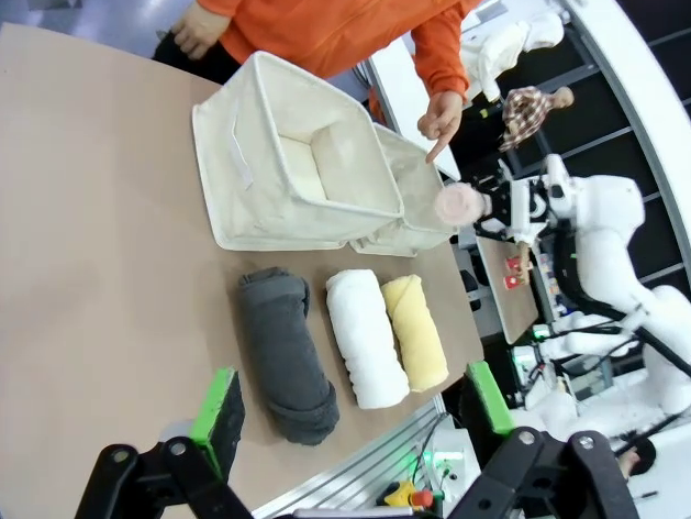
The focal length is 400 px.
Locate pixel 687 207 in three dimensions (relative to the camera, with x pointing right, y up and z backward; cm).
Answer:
(333.7, 52.4, -282.9)

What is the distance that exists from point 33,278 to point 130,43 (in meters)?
1.574

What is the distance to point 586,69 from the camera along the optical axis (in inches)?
132.23

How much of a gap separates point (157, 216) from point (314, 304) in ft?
0.871

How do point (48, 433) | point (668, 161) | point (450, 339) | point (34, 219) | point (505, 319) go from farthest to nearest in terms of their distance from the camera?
point (668, 161), point (505, 319), point (450, 339), point (34, 219), point (48, 433)

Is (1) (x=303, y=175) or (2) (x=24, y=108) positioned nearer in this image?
(2) (x=24, y=108)

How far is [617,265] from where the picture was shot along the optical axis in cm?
54.8

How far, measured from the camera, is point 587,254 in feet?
1.912

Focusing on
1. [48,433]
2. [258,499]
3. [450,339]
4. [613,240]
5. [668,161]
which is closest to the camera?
[48,433]

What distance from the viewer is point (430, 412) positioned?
1.054m

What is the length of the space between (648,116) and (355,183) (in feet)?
13.177

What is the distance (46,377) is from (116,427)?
7.9 cm

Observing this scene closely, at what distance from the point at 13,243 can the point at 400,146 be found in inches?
29.41

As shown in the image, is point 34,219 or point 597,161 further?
point 597,161

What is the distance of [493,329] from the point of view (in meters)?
2.103

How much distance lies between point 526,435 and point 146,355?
0.357 meters

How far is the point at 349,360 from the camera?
1.872 feet

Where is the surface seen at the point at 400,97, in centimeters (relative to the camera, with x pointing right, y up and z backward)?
(20.3, 60.0, -138.2)

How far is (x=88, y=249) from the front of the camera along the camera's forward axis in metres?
0.332

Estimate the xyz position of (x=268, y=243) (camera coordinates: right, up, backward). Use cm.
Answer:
(-10.4, 2.2, -53.0)

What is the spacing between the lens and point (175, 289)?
1.322ft

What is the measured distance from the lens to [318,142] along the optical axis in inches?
27.64

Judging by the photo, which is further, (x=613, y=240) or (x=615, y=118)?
(x=615, y=118)
